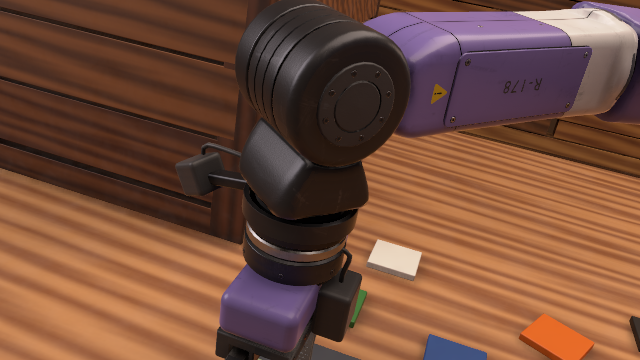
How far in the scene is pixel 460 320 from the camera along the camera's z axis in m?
0.84

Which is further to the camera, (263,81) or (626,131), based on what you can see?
(626,131)

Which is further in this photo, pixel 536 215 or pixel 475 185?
pixel 475 185

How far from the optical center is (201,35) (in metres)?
0.81

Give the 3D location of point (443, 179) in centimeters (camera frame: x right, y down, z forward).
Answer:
(28.5, -0.1, 131.1)

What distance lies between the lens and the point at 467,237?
3.526 feet

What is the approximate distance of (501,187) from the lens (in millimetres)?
1324

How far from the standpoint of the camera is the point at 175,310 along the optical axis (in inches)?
29.78

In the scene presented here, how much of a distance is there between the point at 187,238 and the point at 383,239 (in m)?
0.34

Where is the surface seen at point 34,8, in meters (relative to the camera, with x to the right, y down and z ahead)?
(-0.442, -0.265, 0.878)

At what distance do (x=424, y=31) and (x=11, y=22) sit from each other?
2.699ft

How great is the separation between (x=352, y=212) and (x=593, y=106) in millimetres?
193

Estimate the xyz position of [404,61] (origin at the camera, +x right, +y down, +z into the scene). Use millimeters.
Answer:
(42, -59, 282)

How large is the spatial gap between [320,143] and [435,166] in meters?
1.13

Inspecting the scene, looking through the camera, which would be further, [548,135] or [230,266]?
[548,135]

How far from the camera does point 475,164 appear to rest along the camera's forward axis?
1433mm

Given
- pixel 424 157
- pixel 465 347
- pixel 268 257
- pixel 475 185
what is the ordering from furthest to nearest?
pixel 424 157, pixel 475 185, pixel 465 347, pixel 268 257

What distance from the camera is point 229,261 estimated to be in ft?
2.88

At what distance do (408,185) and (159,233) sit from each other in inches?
22.32

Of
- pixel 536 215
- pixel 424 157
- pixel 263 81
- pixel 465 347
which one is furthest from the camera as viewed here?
pixel 424 157

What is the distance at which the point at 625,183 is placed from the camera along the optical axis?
1.49m

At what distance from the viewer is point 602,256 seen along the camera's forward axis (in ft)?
3.59

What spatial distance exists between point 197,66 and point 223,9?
0.310 ft
